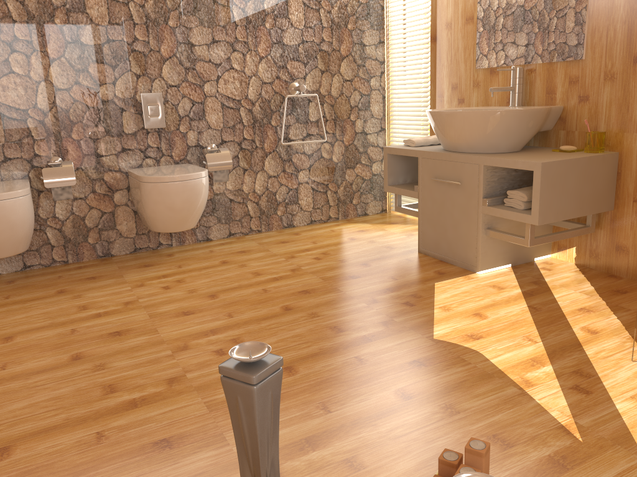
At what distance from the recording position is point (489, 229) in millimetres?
2624

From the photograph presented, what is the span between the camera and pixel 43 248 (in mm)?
3074

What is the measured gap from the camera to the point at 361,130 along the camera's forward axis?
388 centimetres

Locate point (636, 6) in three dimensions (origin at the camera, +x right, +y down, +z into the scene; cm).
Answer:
(133, -97, 231)

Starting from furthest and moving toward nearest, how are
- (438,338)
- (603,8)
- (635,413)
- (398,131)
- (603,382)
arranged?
(398,131) → (603,8) → (438,338) → (603,382) → (635,413)

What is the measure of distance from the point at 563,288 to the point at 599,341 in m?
0.55

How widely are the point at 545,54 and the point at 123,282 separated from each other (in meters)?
2.40

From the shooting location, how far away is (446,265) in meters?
2.84

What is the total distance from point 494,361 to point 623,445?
494mm

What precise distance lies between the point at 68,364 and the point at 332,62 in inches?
101

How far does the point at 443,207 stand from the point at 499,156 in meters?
0.44

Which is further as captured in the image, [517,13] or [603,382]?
[517,13]

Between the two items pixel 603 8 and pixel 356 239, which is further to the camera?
pixel 356 239

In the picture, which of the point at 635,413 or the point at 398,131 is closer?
the point at 635,413

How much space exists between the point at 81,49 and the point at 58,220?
0.94 metres

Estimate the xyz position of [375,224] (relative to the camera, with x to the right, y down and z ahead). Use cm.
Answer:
(39, -10, 380)

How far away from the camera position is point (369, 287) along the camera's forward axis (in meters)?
2.57

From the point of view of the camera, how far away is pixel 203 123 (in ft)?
11.0

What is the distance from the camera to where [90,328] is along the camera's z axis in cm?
223

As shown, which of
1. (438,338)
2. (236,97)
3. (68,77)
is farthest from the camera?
(236,97)

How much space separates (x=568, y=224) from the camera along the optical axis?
2699 millimetres

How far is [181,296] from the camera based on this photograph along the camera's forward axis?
2559 millimetres

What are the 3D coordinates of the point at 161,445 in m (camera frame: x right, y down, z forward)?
(-0.41, 0.55, 1.45)
